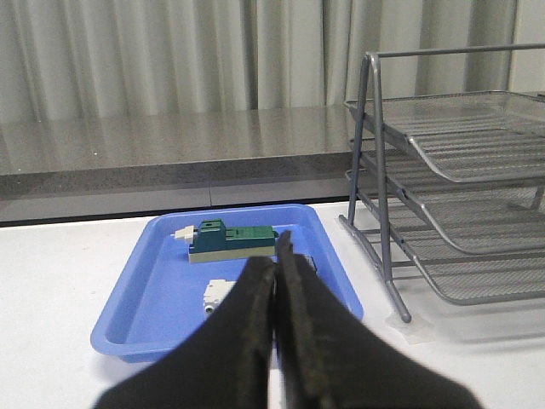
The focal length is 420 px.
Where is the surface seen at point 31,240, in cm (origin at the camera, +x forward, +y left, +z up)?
(68.0, 39.0, -8.9)

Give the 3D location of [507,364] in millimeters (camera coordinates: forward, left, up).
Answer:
(375, -209, -159)

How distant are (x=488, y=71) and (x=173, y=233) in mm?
1190

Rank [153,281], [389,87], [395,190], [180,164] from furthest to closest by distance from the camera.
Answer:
[389,87] > [180,164] > [153,281] > [395,190]

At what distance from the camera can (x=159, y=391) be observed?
0.061m

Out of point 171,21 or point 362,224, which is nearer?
point 362,224

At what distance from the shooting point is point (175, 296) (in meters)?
0.499

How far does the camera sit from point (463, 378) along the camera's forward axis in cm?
36.3

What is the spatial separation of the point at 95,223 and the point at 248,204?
0.876ft

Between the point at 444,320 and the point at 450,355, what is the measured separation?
0.052 meters

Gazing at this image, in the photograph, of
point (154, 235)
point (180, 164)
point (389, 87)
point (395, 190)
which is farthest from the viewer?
point (389, 87)

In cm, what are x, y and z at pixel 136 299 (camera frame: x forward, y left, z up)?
(48.3, 15.7, -13.1)

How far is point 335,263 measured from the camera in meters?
0.500

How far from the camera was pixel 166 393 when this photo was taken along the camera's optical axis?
6.1cm

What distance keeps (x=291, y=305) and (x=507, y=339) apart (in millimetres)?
404

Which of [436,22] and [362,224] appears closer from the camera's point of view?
[362,224]

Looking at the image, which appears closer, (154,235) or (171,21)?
(154,235)

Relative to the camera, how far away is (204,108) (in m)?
1.325

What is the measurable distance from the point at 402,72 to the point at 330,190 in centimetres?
75.7

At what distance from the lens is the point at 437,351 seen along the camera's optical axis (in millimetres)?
396

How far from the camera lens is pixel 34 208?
739mm

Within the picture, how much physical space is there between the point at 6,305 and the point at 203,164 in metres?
0.351

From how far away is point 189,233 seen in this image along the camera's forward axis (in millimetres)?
573
